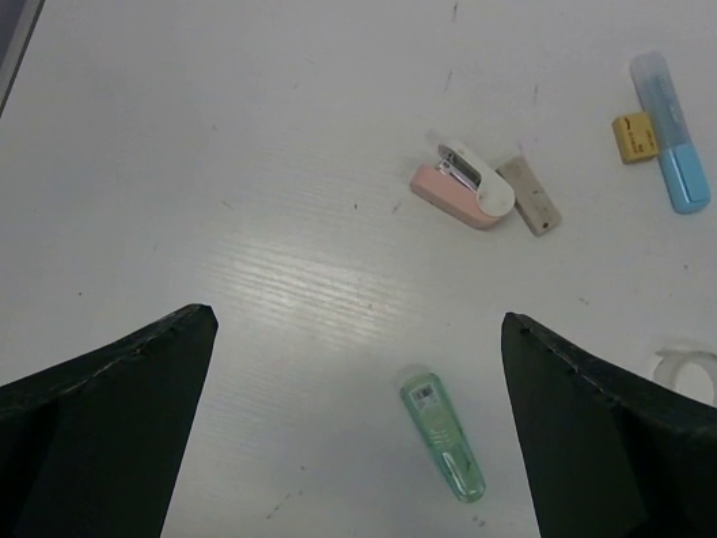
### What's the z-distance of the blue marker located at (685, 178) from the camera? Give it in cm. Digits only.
36.2

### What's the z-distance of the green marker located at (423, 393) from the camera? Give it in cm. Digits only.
34.0

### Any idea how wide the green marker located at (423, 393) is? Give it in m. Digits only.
0.024

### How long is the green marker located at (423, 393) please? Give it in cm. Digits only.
9.0

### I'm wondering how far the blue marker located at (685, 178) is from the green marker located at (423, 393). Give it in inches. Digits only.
9.1

